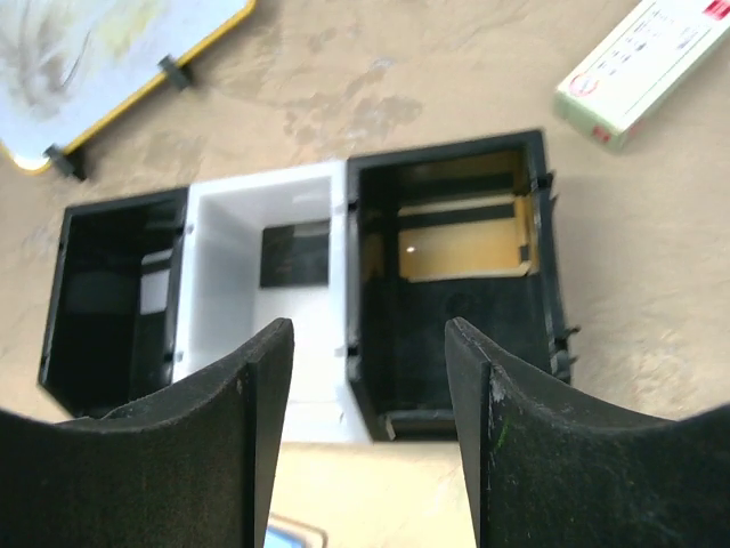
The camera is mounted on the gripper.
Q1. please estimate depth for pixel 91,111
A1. 17.2 in

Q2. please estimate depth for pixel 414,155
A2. 10.9 in

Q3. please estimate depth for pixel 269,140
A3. 16.1 in

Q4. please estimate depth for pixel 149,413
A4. 2.8 in

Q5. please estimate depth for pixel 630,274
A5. 11.7 in

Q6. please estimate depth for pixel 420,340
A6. 12.8 in

